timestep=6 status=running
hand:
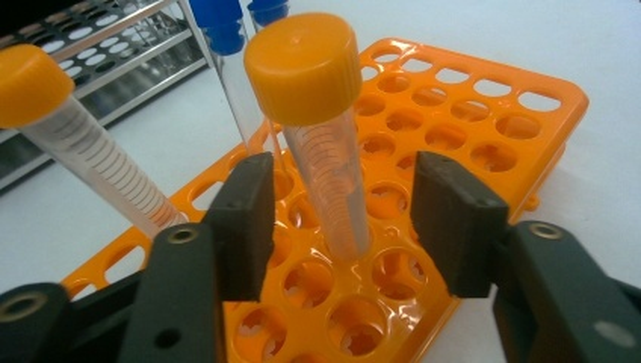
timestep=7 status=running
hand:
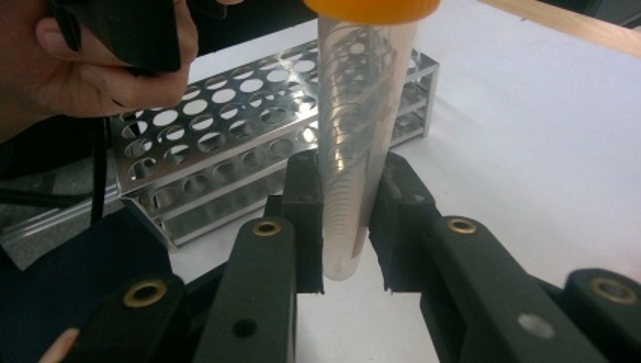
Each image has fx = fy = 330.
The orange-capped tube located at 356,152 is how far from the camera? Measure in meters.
0.075 m

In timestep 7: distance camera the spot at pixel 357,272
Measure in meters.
0.223 m

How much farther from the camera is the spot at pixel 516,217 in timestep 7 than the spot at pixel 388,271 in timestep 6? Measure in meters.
0.118 m

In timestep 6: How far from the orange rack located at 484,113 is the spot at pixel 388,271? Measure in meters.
0.093 m

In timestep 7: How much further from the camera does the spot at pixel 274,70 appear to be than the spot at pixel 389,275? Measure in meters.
0.188 m

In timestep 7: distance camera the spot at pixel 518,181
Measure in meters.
0.258 m

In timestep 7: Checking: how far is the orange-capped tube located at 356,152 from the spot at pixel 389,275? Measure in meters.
0.035 m

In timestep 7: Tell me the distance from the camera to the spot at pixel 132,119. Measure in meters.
0.252 m

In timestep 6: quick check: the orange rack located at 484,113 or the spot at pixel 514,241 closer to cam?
the spot at pixel 514,241

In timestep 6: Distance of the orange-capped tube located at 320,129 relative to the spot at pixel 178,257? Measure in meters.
0.037 m

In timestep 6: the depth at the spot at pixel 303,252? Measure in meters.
0.125 m

